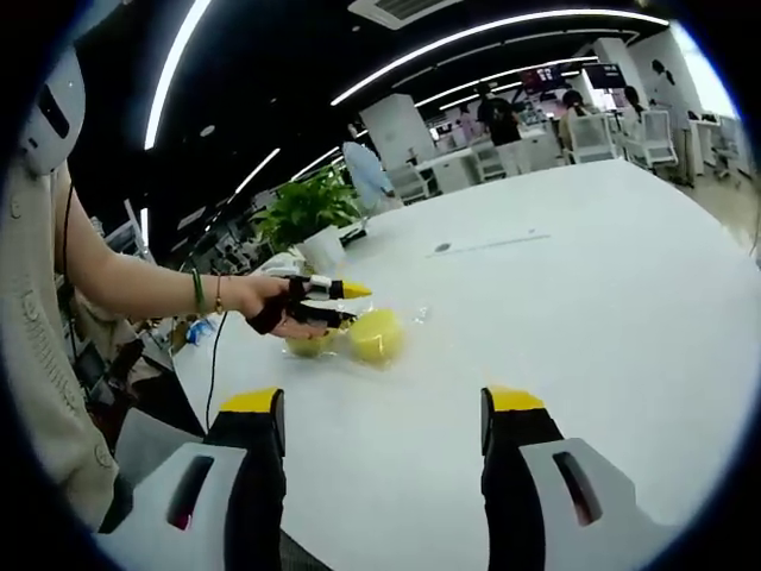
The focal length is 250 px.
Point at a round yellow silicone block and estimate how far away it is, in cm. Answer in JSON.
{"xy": [376, 333], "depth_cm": 33.7}
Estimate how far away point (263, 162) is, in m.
4.565
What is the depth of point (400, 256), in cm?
65.7
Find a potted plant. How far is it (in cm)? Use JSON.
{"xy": [313, 207], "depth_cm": 76.6}
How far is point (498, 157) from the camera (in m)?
2.388
